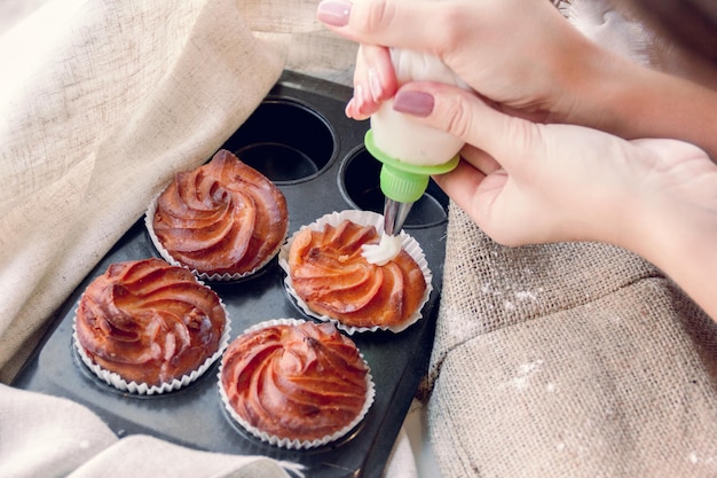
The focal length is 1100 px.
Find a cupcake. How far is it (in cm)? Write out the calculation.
Pixel: (296, 383)
Edge pixels: (219, 371), (372, 396)
Apparent span = sqrt((372 - 219)^2 + (396 - 371)^2) = 155 px
Actual span: about 7.0 cm
Distance = focal length * actual span / apparent span = 1100 * 7.0 / 155 = 49.7 cm
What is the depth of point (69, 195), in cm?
54.0
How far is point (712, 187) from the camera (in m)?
0.449
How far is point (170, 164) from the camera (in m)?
0.577
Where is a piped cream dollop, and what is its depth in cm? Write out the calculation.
Pixel: (381, 250)
Edge pixels: (363, 257), (401, 241)
Apparent span = sqrt((401 - 363)^2 + (257 - 241)^2) = 41 px
Actual span: about 2.0 cm
Distance = focal length * actual span / apparent span = 1100 * 2.0 / 41 = 53.7 cm
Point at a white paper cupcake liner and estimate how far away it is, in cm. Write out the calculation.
Pixel: (146, 386)
Edge pixels: (89, 370), (223, 352)
Apparent span = sqrt((223 - 89)^2 + (370 - 352)^2) = 135 px
Actual span: about 6.1 cm
Distance = focal length * actual span / apparent span = 1100 * 6.1 / 135 = 49.7 cm
